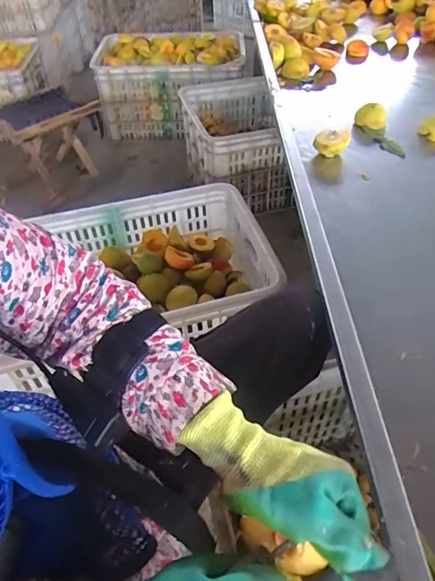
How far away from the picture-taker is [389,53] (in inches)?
45.39

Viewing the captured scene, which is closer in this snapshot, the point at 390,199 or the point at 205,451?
the point at 205,451

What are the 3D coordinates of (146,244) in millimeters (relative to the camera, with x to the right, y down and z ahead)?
(-155, -101, 943)

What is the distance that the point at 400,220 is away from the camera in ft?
2.115

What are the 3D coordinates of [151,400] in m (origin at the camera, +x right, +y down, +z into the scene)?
(-0.048, 0.080, 0.315)

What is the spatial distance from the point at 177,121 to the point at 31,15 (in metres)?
0.744

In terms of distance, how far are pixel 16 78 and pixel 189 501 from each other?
1608mm

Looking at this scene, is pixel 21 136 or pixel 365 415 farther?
pixel 21 136

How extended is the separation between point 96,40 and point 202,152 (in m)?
1.775

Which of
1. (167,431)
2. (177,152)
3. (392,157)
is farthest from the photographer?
(177,152)

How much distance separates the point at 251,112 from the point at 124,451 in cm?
121.1

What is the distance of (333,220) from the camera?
26.48 inches

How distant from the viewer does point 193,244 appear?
100.3 centimetres

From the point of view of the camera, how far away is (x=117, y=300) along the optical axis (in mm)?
338

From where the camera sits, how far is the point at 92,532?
0.313 m

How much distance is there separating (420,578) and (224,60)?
1632mm

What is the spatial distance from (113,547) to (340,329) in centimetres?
27.6

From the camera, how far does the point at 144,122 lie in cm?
158.4

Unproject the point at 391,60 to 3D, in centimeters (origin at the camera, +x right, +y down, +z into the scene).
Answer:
(46.0, -60.8, 114.4)

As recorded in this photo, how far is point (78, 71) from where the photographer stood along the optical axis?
2.146 m

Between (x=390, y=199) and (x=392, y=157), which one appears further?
(x=392, y=157)

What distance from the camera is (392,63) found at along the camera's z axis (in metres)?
1.133

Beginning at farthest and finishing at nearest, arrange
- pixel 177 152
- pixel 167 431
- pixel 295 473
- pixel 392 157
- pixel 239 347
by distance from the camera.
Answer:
pixel 177 152 > pixel 392 157 > pixel 239 347 > pixel 167 431 > pixel 295 473
